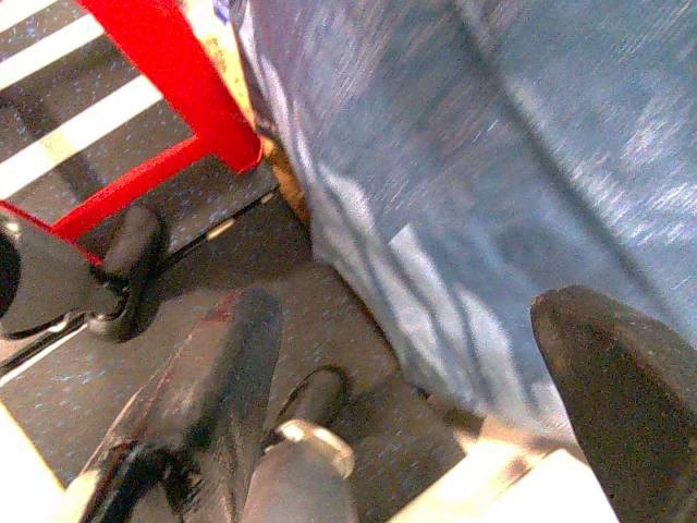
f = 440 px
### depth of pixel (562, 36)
13.5 centimeters

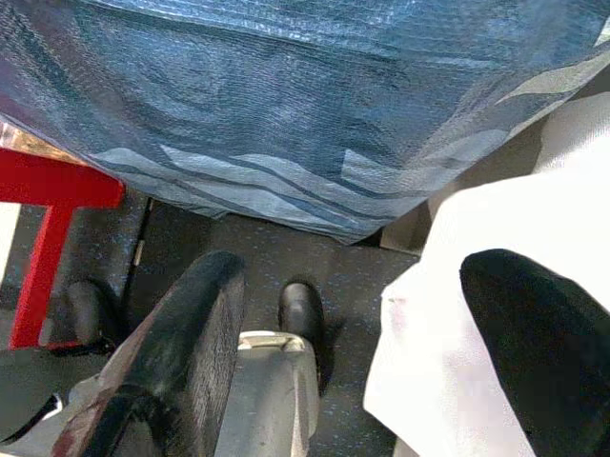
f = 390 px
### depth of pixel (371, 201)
29.5 centimeters

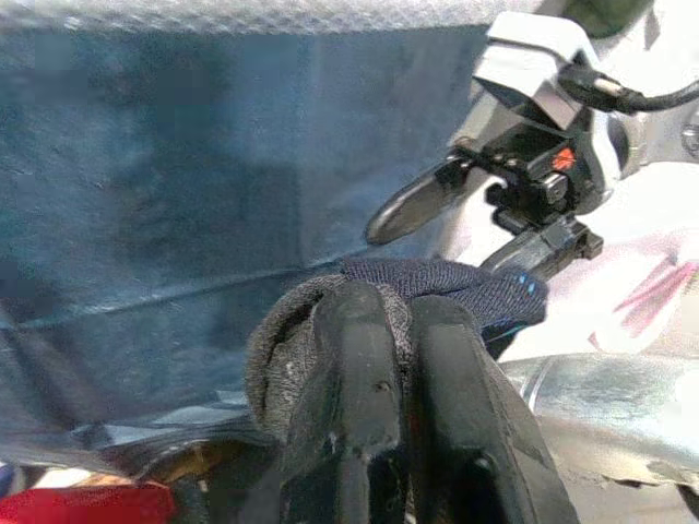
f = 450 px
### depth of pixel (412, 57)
31.7 centimeters

